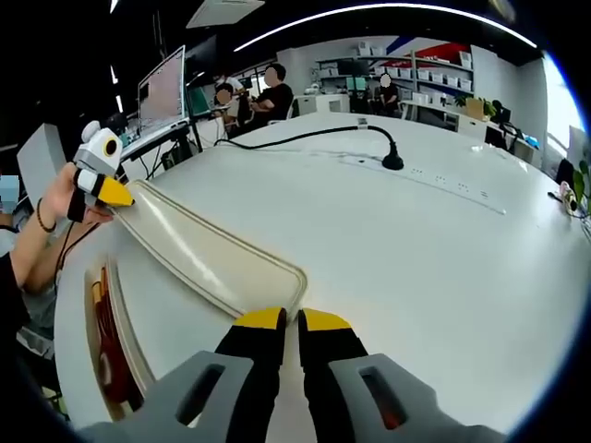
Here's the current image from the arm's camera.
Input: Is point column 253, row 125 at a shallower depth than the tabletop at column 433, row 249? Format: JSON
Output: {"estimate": false}
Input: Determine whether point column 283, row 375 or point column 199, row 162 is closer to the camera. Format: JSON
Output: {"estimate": "point column 283, row 375"}
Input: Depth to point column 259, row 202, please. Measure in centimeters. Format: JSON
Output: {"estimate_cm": 23.8}
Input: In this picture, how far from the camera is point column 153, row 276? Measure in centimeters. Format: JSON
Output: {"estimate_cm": 16.0}
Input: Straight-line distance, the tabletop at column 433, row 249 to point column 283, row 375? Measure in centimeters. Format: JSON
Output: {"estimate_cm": 15.5}
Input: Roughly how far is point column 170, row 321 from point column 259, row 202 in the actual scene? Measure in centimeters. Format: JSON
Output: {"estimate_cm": 16.8}
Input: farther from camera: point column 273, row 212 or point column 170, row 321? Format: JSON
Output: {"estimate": "point column 273, row 212"}
